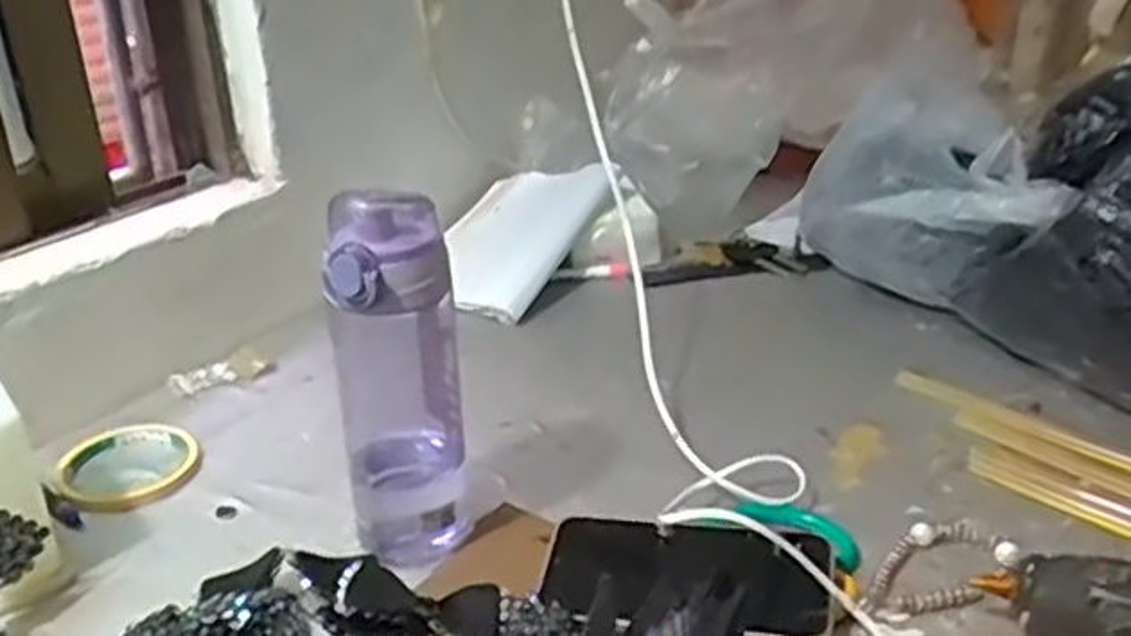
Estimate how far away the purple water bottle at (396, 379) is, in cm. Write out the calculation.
Endpoints: (373, 190), (422, 567)
Real size: about 21.9 cm
Size in pixels = sqrt((422 - 373)^2 + (567 - 190)^2) = 380 px
Focal length: about 1040 px
Distance = focal length * real size / size in pixels = 1040 * 21.9 / 380 = 59.9 cm
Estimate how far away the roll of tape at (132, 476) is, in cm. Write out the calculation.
Endpoints: (45, 498), (199, 443)
Real size: about 11.1 cm
Size in pixels = sqrt((199 - 45)^2 + (498 - 443)^2) = 164 px
Distance = focal length * real size / size in pixels = 1040 * 11.1 / 164 = 70.4 cm
